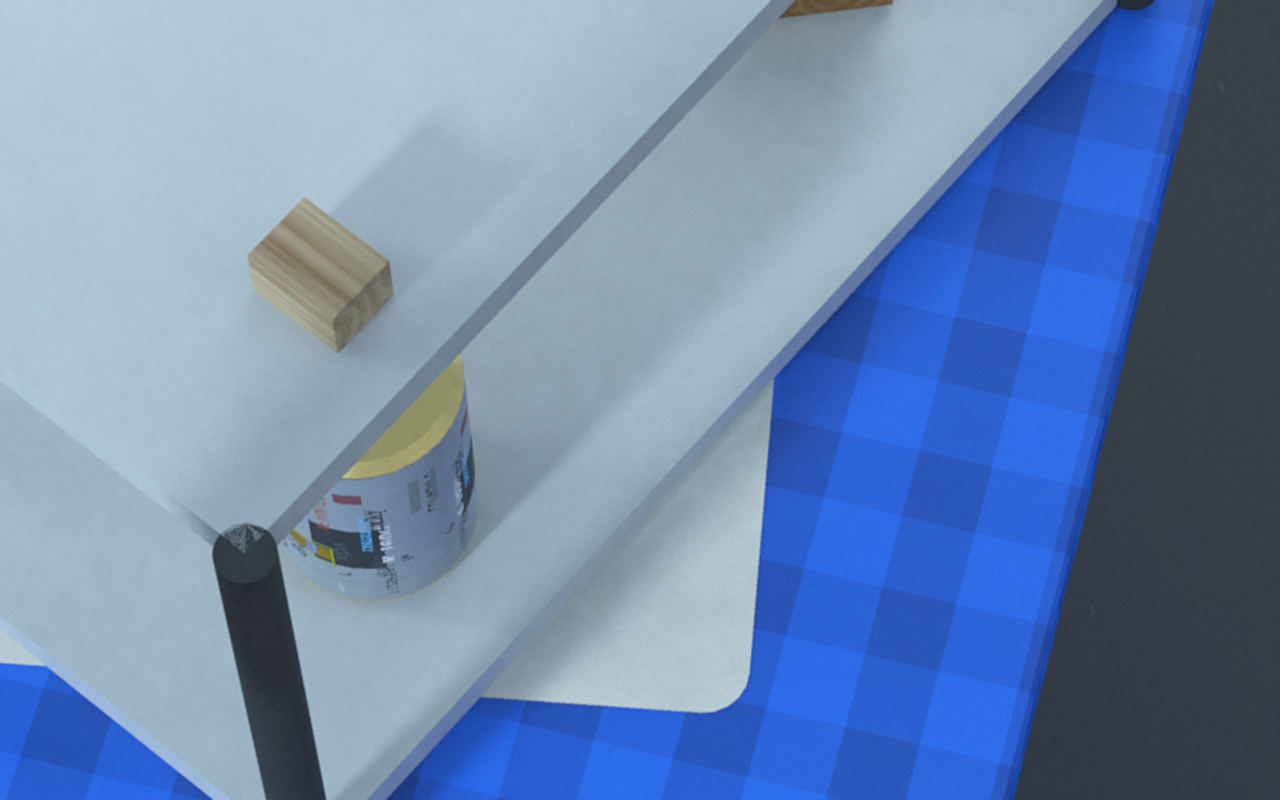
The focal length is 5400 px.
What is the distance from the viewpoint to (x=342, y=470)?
1.674 metres

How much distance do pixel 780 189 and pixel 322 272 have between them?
36.5cm

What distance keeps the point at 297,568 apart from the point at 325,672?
0.130 ft

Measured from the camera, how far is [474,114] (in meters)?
1.715

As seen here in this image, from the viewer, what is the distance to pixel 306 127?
171.4 cm

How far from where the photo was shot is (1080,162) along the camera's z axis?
201.7 centimetres

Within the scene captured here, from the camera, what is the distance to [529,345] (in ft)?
6.460

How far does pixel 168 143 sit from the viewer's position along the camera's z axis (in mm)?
1713

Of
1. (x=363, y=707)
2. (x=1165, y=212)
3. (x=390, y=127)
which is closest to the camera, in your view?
(x=390, y=127)

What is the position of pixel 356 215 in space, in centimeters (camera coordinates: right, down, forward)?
(-8.9, -5.8, 170.0)

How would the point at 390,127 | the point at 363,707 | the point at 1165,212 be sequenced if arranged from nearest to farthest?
1. the point at 390,127
2. the point at 363,707
3. the point at 1165,212

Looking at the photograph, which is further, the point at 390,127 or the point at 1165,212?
the point at 1165,212

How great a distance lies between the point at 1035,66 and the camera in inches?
79.37

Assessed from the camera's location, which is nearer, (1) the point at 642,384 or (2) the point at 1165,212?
(1) the point at 642,384

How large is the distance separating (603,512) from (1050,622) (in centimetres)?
16.5

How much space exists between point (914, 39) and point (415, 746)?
1.108 feet

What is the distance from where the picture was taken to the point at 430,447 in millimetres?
1833

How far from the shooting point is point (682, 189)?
199.6 centimetres

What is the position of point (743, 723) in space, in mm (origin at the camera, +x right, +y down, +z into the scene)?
(37, 115, 1920)

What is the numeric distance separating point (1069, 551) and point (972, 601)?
0.041 meters

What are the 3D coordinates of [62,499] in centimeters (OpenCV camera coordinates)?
(-20.8, 3.6, 194.6)

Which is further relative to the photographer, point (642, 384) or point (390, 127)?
point (642, 384)

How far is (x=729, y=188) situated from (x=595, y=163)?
0.294m
